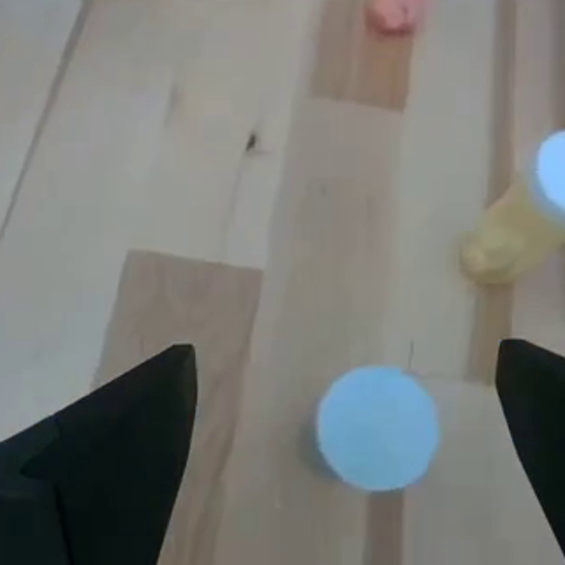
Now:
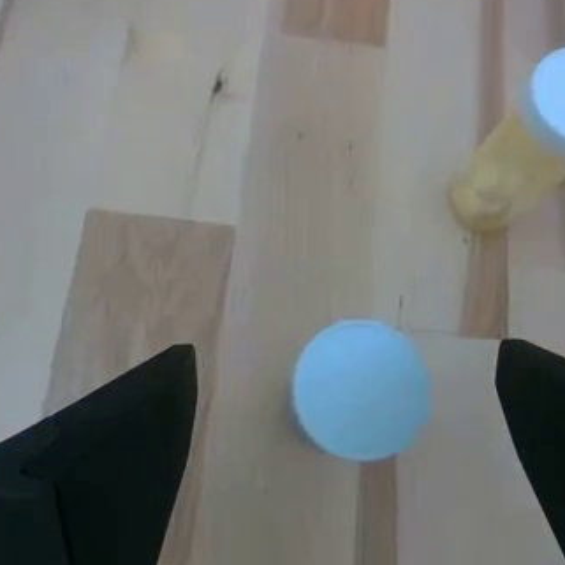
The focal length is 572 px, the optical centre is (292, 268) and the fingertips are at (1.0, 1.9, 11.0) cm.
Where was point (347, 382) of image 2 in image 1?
[364, 418]
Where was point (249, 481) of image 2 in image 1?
[266, 502]
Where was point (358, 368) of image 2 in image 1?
[374, 407]
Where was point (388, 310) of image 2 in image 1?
[399, 355]
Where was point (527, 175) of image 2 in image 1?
[530, 237]
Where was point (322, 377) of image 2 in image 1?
[343, 414]
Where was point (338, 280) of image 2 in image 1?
[354, 324]
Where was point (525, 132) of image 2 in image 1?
[529, 200]
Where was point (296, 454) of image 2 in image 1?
[312, 484]
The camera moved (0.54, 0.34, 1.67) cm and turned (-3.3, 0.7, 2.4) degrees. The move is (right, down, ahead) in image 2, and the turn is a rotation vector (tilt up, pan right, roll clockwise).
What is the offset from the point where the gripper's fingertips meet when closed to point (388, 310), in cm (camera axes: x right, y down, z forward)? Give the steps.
Same point in image 1: (399, 355)
Lens distortion: small
With the camera's turn undone = (399, 355) rotated by (3.3, -0.7, -2.4) degrees = (394, 317)
Parallax in y = 317 − 310 = 7 px, too small to triangulate
Depth ≈ 18.0 cm
Right of the camera = (x − centre x) × depth ÷ focal length = (388 − 292) × 18.0 ÷ 572 = 3.0 cm
Down from the camera = (y − centre y) × depth ÷ focal length = (310 − 268) × 18.0 ÷ 572 = 1.3 cm
Offset = (right, down, depth) − fingertips = (3.0, 1.3, 18.0) − (1.0, 1.9, 11.0) = (2.0, -0.6, 7.0) cm
Between the fingers? no
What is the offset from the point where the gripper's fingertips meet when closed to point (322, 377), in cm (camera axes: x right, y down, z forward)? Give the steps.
Same point in image 1: (343, 414)
Lens distortion: small
With the camera's turn undone = (343, 414) rotated by (3.3, -0.7, -2.4) degrees = (341, 377)
Parallax in x = 341 − 322 = 19 px
Pixels from centre = 341 − 292 = 49 px
Depth = (focal length × move right − pixels from centre × move ahead) ÷ parallax = (572 × 0.54 − 49 × 1.67) ÷ 19 = (308.88 − 81.83) ÷ 19 = 227.05 ÷ 19 = 12.0 cm
Right of the camera = (x − centre x) × depth ÷ focal length = (322 − 292) × 12.0 ÷ 572 = 0.6 cm
Down from the camera = (y − centre y) × depth ÷ focal length = (377 − 268) × 12.0 ÷ 572 = 2.3 cm
Offset = (right, down, depth) − fingertips = (0.6, 2.3, 12.0) − (1.0, 1.9, 11.0) = (-0.4, 0.4, 1.0) cm
Between the fingers? maybe
